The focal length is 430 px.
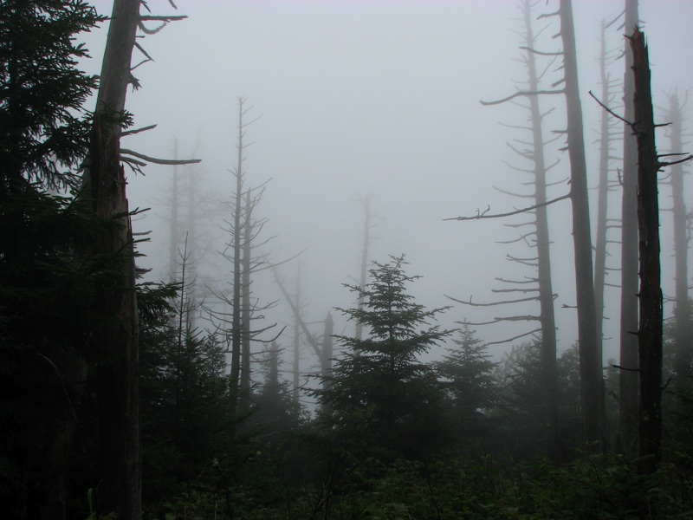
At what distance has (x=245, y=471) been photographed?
6.44 m

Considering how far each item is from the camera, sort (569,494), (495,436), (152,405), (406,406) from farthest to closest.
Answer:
(495,436)
(406,406)
(152,405)
(569,494)

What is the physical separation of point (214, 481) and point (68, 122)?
4742mm

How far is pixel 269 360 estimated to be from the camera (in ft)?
69.5

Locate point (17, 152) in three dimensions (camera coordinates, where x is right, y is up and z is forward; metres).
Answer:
(-3.40, 1.11, 4.43)

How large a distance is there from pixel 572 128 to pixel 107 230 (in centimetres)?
1014

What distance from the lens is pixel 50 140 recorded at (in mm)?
4762

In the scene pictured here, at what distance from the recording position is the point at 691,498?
11.1 feet

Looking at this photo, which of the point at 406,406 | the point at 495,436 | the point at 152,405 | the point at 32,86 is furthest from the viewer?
the point at 495,436

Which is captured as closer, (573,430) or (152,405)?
(152,405)

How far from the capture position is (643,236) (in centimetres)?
495

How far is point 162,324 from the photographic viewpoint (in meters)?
5.49

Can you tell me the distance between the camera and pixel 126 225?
4723 mm

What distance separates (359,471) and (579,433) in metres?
10.5

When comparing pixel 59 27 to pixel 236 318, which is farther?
pixel 236 318

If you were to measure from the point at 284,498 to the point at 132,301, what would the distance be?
3563 mm

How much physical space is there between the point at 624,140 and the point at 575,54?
3.66 meters

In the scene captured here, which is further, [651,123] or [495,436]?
[495,436]

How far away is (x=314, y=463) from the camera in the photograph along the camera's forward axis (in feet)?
29.1

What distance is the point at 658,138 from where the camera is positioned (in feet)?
120

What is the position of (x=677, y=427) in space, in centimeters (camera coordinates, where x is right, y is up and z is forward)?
(563, -285, 727)

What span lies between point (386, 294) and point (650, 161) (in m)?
5.58

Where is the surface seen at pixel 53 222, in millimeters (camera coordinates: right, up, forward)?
(-2710, 348, 3953)
